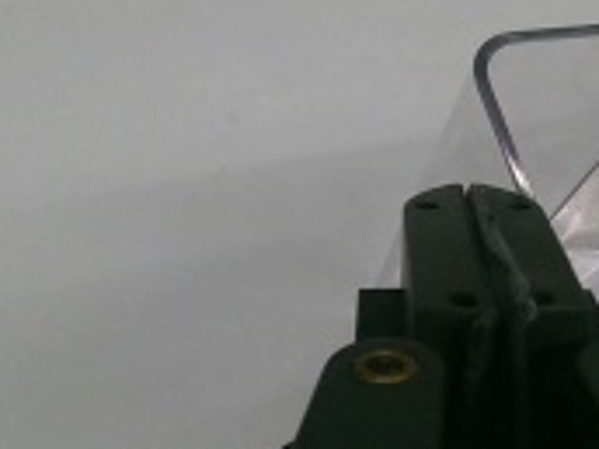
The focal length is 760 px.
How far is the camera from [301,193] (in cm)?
21.0

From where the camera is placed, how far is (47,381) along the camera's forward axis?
185 millimetres

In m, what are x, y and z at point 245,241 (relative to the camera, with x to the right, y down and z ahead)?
(-0.013, 0.005, 0.203)

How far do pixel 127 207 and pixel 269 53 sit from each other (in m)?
0.062

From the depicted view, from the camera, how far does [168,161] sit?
21.1 cm

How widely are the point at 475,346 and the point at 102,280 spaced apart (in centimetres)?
13.3

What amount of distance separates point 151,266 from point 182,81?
0.056 meters

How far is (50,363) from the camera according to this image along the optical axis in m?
0.187

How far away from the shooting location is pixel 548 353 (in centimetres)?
8.0

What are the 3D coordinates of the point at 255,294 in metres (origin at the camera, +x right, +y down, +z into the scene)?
(-0.010, 0.018, 0.197)

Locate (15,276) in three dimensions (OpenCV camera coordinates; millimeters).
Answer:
(-68, 13, 195)

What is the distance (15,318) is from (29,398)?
2.0 cm

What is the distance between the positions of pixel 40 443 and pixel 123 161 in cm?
7.4

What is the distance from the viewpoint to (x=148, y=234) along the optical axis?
202 mm

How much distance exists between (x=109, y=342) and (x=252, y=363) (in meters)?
0.034

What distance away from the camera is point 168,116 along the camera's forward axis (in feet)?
0.710

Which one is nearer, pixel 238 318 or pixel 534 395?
pixel 534 395

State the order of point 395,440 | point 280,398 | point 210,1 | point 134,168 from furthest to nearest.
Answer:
point 210,1 > point 134,168 > point 280,398 > point 395,440

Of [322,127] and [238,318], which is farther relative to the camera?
[322,127]

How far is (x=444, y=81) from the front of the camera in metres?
0.228

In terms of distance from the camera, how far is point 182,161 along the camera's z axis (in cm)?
21.1

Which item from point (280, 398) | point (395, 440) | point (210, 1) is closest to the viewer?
point (395, 440)

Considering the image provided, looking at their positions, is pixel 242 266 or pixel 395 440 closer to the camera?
pixel 395 440
